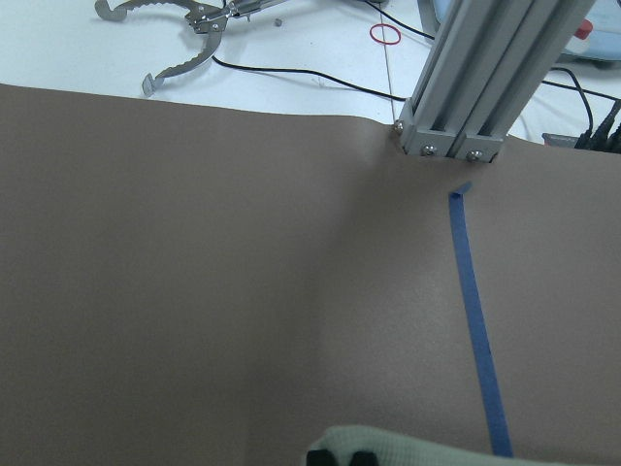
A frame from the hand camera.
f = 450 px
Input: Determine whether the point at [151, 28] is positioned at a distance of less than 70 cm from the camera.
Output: yes
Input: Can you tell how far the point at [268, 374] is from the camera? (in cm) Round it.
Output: Estimated at 22 cm.
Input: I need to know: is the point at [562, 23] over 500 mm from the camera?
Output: no
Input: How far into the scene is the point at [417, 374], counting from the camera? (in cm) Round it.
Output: About 23 cm from the camera.
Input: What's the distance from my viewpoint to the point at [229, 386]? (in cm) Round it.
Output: The point at [229, 386] sits about 22 cm away.
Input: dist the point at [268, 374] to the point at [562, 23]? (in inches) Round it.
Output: The distance is about 9 in.
